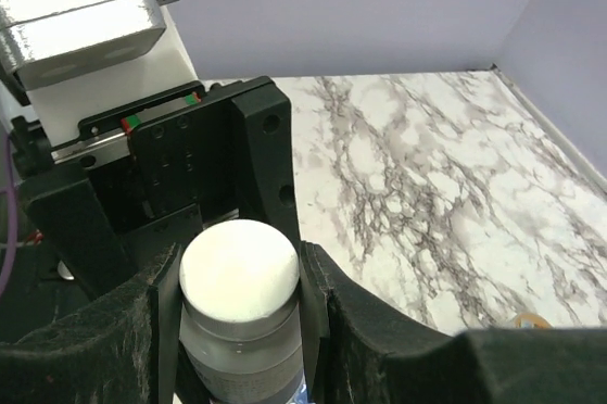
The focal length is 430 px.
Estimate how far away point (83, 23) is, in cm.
10.5
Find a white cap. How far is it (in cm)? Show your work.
Location: (239, 267)
Opposite edges: (239, 219), (239, 338)
Apparent size = 338 − 219 = 119 px
True size ≈ 3.8 cm
Depth = focal length × true size / apparent size = 430 × 3.8 / 119 = 13.7 cm
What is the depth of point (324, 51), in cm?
76.4
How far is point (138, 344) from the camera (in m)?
0.089
